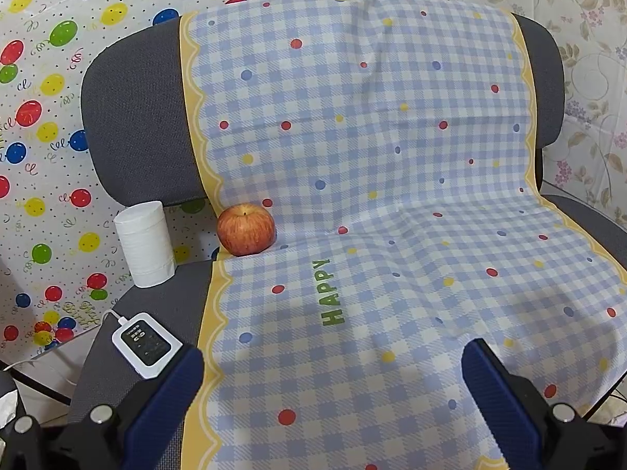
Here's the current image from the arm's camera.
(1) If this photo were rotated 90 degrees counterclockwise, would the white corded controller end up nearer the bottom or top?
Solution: Bottom.
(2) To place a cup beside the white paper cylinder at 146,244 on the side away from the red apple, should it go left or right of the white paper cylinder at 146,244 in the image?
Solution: Left.
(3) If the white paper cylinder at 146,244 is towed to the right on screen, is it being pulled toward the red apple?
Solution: Yes.
